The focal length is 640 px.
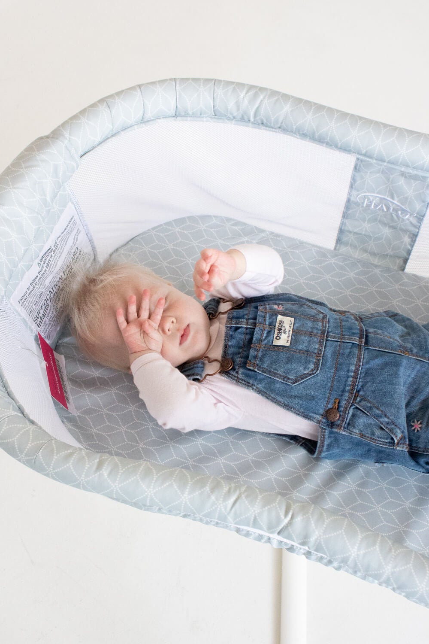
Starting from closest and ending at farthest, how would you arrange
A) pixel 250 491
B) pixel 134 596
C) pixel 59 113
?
pixel 250 491 → pixel 134 596 → pixel 59 113

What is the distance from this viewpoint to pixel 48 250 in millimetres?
1011

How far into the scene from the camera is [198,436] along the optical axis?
1.04 m

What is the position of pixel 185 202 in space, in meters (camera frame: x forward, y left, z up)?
(1.25, 0.06, 0.23)

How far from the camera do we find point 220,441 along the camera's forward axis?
1050 mm

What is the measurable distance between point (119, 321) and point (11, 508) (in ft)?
1.75

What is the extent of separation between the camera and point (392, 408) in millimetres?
1001

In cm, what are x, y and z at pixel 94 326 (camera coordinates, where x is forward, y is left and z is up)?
(105, 20, -1)

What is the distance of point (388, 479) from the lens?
3.31 feet

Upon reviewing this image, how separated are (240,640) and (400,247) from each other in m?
0.79

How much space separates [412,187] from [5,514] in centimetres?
100

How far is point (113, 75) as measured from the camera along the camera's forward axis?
71.8 inches

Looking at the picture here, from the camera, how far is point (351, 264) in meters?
1.24

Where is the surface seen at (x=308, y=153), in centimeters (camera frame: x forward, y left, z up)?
(110, -16, 28)

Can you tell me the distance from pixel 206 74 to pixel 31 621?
4.71ft

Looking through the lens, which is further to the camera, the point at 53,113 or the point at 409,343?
the point at 53,113

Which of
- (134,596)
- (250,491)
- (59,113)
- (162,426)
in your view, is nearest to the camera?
(250,491)

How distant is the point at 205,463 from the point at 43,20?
1.54m

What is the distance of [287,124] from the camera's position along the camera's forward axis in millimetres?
1072

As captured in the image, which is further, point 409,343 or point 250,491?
point 409,343

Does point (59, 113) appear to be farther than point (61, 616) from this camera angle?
Yes

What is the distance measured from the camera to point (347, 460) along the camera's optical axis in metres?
1.03

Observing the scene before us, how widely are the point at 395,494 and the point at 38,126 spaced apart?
134cm
